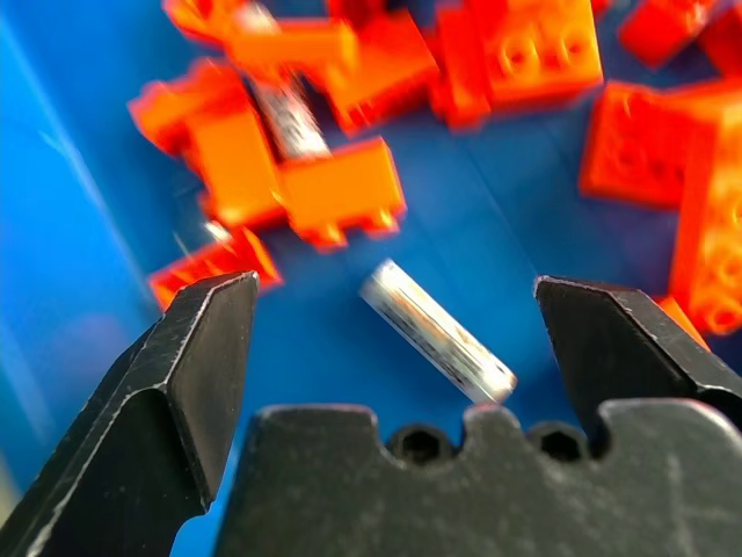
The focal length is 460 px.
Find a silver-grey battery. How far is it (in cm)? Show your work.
Position in the image: (459, 356)
Edge pixels: (372, 275), (506, 399)
Size in the image = √((506 − 372)² + (399 − 275)²) = 183 px
Real size ≈ 4.8 cm
Distance = focal length × real size ÷ size in the image = 460 × 4.8 ÷ 183 = 12.1 cm
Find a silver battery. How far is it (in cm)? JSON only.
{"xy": [282, 103], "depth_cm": 12.3}
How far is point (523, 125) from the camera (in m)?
0.137
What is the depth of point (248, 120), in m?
0.121
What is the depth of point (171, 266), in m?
0.132
